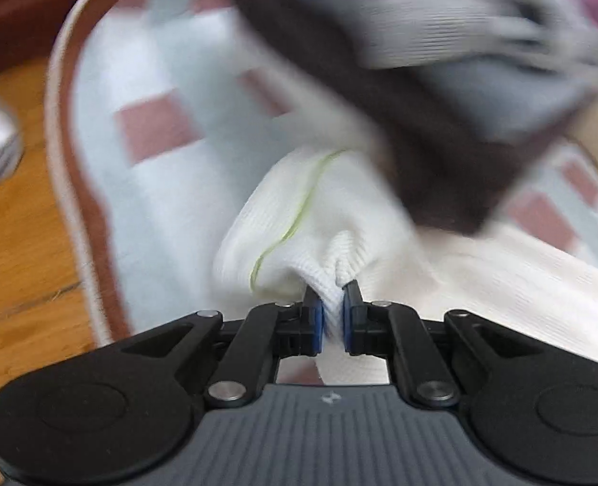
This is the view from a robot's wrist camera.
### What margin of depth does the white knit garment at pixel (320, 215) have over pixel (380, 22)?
4.9 centimeters

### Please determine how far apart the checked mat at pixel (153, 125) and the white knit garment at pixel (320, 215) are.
16.7 centimeters

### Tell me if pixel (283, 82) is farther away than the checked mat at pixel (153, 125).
yes

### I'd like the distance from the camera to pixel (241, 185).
23.8 centimeters

